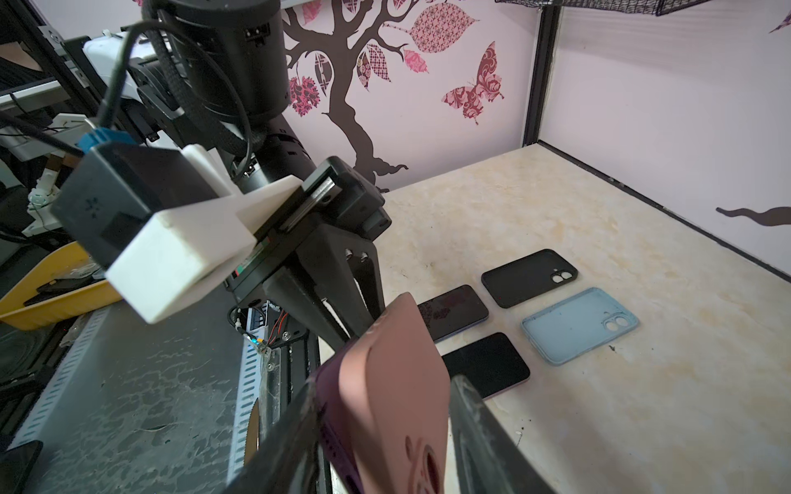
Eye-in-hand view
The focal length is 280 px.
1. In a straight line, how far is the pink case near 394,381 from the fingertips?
0.016 meters.
